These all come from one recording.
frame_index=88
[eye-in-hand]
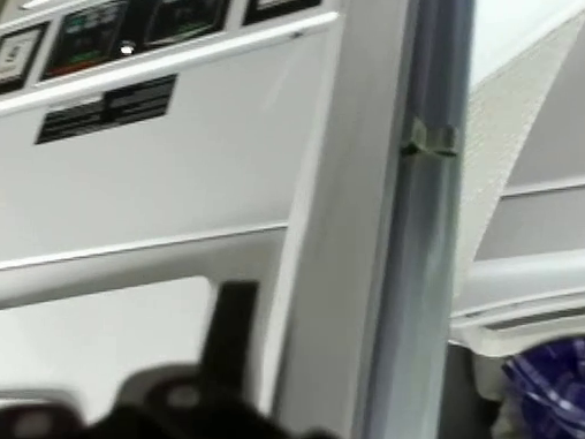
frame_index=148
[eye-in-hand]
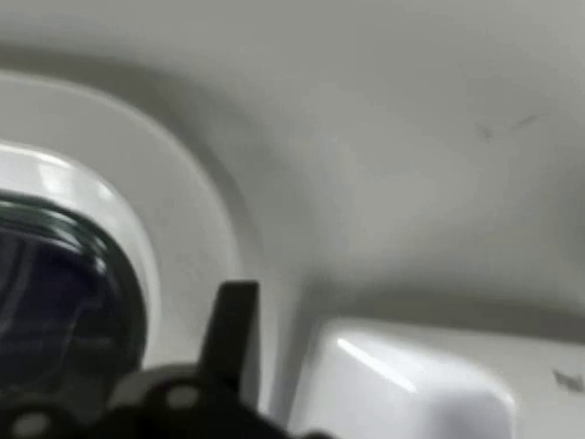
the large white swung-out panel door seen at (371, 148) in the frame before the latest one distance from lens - 171 millimetres
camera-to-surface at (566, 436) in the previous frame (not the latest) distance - 707 millimetres
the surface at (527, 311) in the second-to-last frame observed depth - 682 millimetres
